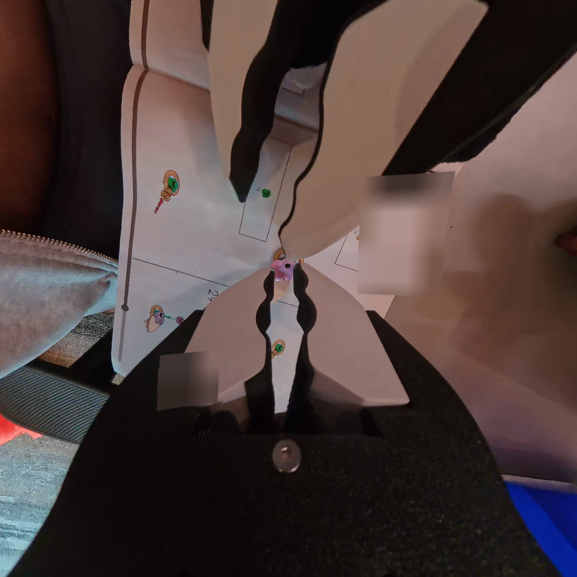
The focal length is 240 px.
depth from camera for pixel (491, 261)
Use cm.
15.0cm
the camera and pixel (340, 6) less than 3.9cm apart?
no
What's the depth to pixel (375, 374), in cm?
7.0cm
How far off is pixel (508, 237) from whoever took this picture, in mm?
146mm
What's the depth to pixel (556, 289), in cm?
15.5cm
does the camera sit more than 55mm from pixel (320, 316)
yes
